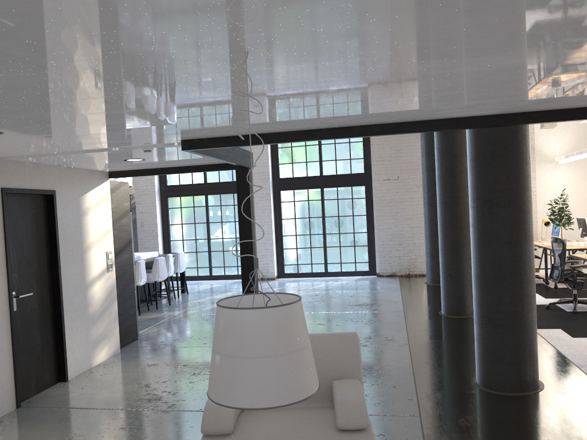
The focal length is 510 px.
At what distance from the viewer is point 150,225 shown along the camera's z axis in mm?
13108

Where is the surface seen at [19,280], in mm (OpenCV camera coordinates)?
(-2609, 500, 4834)

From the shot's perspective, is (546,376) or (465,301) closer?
(546,376)

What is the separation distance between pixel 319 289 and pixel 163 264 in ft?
10.7

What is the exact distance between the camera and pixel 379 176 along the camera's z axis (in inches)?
472

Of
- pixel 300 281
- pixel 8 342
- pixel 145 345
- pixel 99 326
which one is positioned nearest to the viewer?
pixel 8 342

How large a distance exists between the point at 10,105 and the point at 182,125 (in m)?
1.08

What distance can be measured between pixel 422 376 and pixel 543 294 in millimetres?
4905

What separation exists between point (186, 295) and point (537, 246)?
722 centimetres

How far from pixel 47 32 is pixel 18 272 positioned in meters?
3.83

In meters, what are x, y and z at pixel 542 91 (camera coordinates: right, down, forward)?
(1.43, -0.79, 2.92)

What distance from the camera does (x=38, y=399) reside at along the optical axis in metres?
4.85

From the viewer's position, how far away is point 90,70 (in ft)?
6.76

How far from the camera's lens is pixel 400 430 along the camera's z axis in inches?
149

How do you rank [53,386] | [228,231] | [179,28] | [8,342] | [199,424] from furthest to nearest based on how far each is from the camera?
[228,231], [53,386], [8,342], [199,424], [179,28]

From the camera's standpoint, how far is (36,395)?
497 cm

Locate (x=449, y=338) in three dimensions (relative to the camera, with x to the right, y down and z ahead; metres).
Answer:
(1.92, 1.37, 6.28)

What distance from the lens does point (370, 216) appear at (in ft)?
40.5

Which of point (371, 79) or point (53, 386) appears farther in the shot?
point (53, 386)

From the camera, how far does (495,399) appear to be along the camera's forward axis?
4.27 m

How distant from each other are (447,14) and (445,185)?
603 cm

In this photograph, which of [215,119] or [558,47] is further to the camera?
[215,119]

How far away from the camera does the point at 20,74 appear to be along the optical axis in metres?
2.07
